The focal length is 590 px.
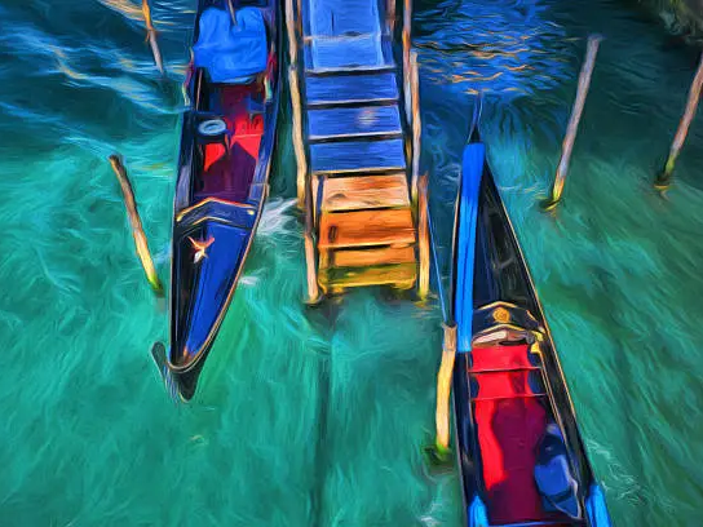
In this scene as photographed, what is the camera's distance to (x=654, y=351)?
16.9 ft

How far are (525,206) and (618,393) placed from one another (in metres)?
2.39

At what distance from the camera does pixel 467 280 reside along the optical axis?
4922mm

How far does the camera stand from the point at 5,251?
6199mm

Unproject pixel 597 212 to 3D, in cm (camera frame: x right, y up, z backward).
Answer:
(267, 55, -643)

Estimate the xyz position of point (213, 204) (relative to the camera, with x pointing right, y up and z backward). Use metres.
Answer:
(-1.26, 0.54, -5.46)

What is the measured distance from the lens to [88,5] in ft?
31.5

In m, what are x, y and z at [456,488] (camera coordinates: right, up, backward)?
(0.77, -1.65, -4.34)

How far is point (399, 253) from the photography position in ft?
18.0

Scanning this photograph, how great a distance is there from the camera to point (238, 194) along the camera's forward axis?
586cm

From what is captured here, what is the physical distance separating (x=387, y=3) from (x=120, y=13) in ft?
16.6

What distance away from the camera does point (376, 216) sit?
5598mm

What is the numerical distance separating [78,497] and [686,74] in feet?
28.5

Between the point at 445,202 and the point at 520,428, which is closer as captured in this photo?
the point at 520,428

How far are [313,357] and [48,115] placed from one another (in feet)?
17.4

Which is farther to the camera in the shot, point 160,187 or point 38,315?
point 160,187

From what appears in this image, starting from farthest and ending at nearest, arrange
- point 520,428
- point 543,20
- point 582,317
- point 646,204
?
point 543,20 > point 646,204 > point 582,317 > point 520,428

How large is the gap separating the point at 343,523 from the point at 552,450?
5.11 feet

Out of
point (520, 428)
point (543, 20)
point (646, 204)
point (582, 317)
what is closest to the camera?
point (520, 428)

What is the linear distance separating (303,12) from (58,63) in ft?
13.2

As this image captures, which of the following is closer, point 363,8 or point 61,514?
point 61,514

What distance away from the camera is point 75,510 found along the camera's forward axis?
171 inches

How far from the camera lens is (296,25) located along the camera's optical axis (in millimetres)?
6797
